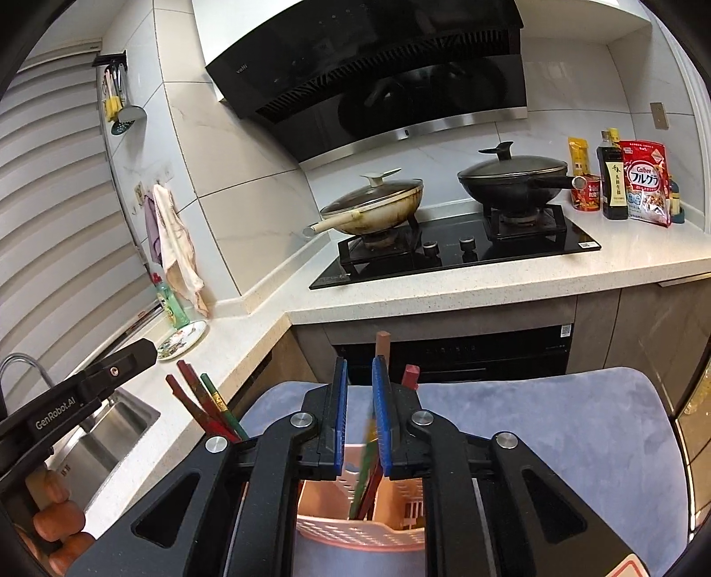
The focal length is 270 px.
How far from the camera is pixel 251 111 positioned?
68.8 centimetres

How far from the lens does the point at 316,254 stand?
1.062 m

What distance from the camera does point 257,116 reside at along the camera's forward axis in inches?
29.42

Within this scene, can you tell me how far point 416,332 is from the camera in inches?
23.48

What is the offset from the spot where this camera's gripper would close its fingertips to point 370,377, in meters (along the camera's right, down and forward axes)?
(0.035, 0.176, 0.596)

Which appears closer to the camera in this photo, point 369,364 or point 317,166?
point 369,364

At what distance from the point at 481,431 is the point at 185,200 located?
834 mm

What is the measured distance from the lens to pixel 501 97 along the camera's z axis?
62.1 centimetres

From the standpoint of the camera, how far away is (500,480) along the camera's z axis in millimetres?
55

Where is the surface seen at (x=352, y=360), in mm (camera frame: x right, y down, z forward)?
(-14, 164, 717)

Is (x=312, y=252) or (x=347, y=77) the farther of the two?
(x=312, y=252)

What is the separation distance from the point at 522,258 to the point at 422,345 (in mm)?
303

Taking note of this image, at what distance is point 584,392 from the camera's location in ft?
0.885

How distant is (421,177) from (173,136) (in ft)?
2.817

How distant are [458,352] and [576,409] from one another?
1.125ft

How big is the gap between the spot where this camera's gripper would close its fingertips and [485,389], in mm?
310

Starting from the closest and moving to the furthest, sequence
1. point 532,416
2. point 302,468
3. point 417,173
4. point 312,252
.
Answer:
point 302,468
point 532,416
point 417,173
point 312,252

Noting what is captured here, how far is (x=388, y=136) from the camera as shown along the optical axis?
85.5 cm

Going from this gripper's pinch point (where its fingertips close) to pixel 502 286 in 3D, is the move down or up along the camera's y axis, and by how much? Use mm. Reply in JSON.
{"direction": "up", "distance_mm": 59}

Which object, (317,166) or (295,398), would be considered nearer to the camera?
(295,398)

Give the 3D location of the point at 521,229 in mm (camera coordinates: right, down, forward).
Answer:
(436, -183, 624)

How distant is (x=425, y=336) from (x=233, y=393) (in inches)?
16.86

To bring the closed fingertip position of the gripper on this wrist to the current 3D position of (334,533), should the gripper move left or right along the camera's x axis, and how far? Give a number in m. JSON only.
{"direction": "left", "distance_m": 0.021}

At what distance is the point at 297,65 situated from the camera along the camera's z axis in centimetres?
55.2

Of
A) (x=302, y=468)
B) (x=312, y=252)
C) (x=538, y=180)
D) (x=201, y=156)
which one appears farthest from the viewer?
(x=312, y=252)

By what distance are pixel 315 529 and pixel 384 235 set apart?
30.31 inches

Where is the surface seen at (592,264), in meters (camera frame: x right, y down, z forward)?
(0.479, -0.069, 0.406)
